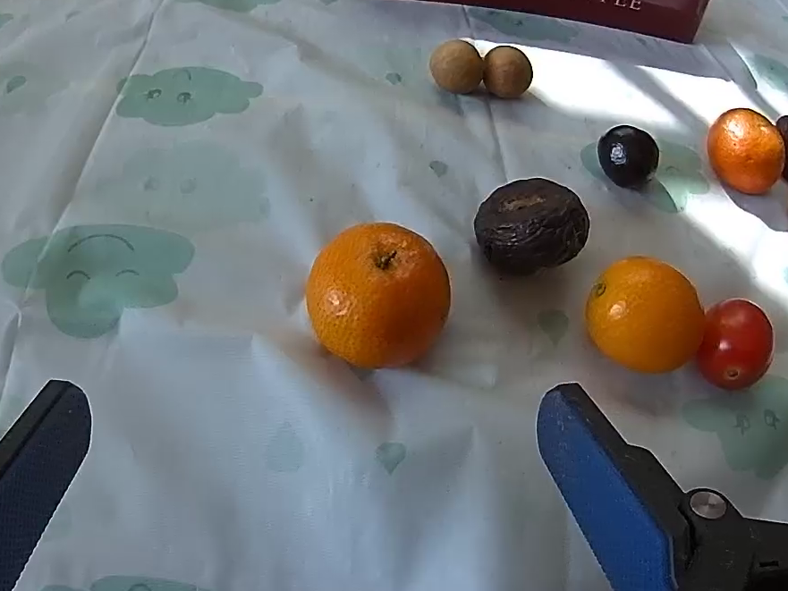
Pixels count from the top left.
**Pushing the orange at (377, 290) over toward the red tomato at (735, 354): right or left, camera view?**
right

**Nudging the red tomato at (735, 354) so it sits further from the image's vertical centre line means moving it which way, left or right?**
right

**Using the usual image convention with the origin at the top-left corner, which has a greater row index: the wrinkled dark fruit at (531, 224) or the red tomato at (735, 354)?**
the red tomato

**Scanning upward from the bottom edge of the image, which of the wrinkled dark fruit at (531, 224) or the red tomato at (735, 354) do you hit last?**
the wrinkled dark fruit

